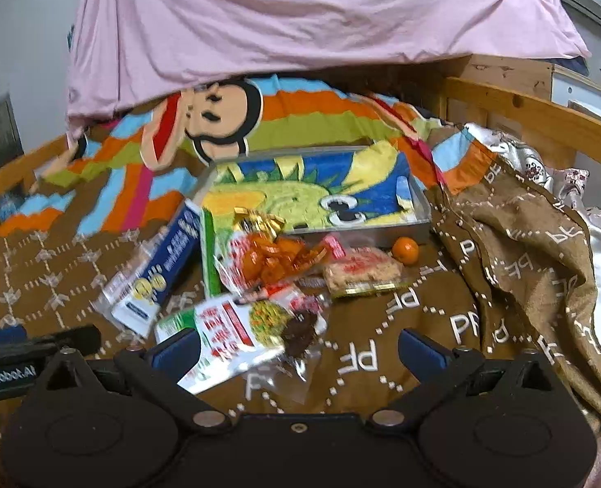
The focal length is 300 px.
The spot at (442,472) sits 4 cm from the camera.
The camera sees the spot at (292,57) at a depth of 65 cm.
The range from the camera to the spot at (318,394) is 21 cm.
